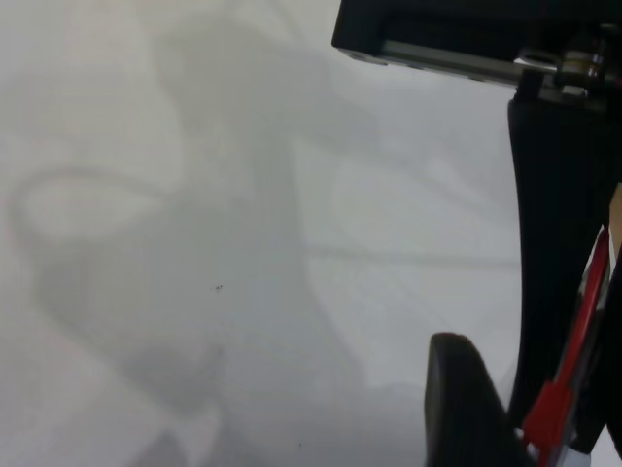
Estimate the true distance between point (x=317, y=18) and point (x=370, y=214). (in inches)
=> 4.7 in.
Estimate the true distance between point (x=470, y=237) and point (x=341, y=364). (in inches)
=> 4.5 in.
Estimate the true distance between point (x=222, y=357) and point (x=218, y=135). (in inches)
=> 4.2 in.
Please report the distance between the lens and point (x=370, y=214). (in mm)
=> 307 mm.
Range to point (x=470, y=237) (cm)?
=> 33.3 cm.
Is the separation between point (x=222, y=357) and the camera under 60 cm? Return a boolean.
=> True
